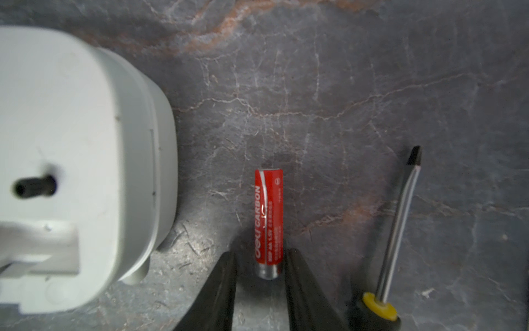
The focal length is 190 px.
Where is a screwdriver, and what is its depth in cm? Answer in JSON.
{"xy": [377, 317], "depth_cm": 8.4}
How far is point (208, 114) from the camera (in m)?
0.10
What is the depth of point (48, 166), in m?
0.06
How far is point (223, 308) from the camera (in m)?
0.07
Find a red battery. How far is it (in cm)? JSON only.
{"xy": [267, 190], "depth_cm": 8.6}
